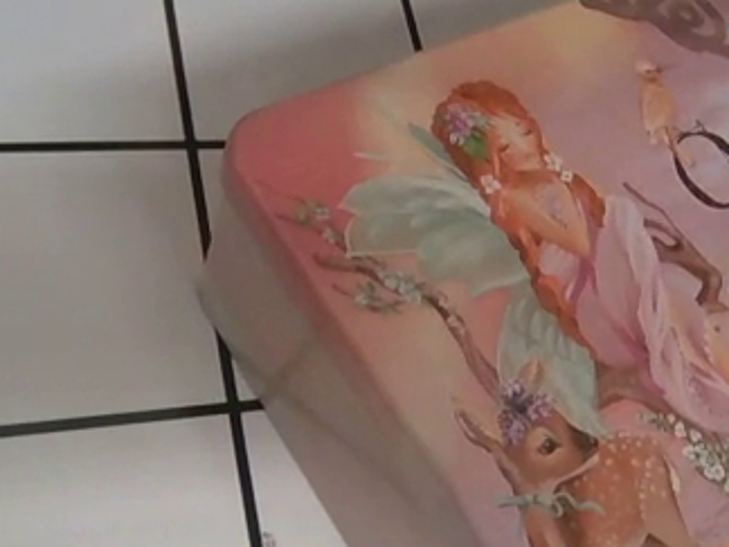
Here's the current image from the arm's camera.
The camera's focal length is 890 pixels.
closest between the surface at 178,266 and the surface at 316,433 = The surface at 316,433.
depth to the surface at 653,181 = 26.1 cm.
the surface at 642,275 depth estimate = 24.5 cm.
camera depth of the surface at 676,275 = 24.8 cm.
